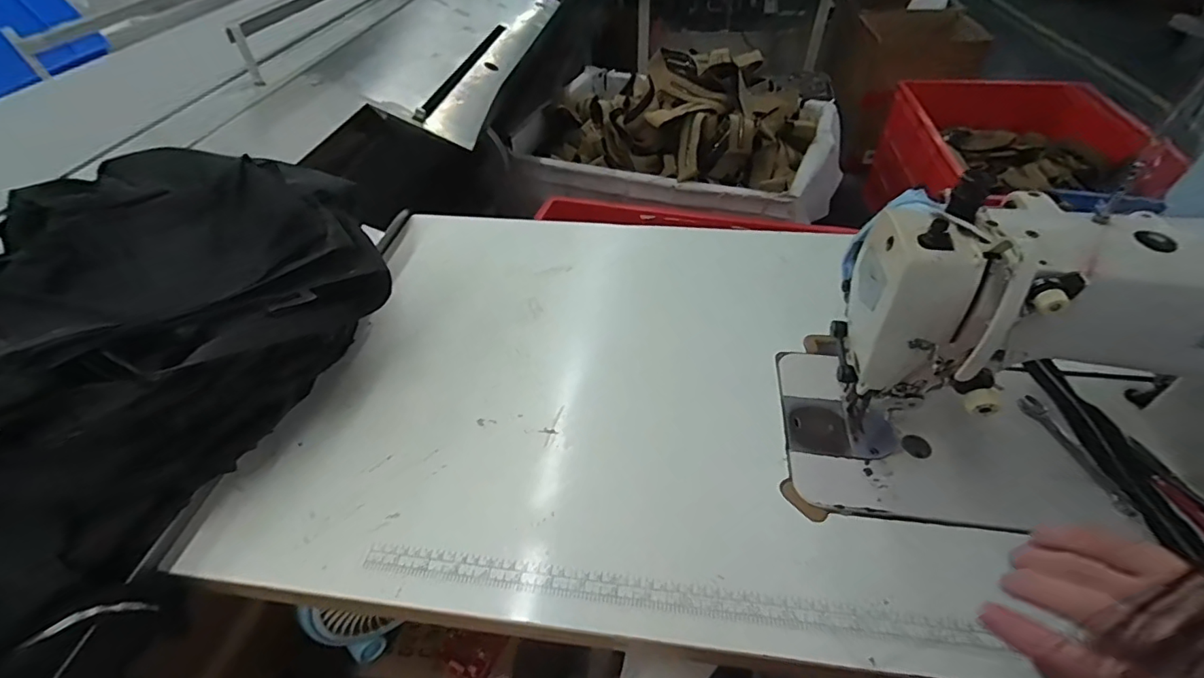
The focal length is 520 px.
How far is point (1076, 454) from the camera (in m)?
0.462
